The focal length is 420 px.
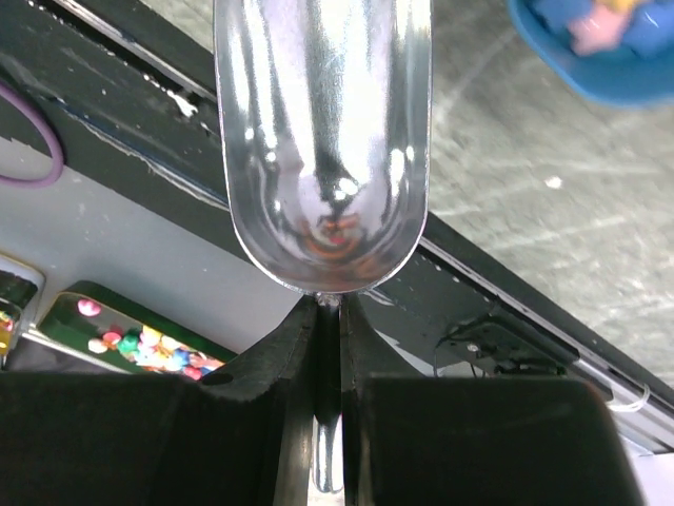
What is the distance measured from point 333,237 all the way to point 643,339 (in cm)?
37.2

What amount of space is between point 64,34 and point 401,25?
0.744ft

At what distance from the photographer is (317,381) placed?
0.329ft

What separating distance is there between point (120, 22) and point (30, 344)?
64.9cm

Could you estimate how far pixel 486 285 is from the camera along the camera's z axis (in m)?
0.353

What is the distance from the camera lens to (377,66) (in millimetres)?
112

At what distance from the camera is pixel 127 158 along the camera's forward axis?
29.7 cm

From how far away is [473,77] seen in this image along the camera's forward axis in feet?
0.711

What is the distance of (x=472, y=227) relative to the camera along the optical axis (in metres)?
0.297

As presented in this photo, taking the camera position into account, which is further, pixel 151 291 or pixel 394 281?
pixel 151 291

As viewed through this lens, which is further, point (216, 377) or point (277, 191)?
point (277, 191)

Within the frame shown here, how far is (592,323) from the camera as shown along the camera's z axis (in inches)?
14.12

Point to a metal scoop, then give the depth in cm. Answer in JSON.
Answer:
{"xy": [320, 136], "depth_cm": 11.7}

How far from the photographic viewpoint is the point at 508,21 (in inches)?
7.63

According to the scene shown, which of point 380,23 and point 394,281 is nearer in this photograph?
point 380,23

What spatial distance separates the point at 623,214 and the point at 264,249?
250mm

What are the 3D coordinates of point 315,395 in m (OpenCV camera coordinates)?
(-0.006, 0.031, 0.090)

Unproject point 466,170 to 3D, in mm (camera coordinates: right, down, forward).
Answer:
(77, -51, 262)
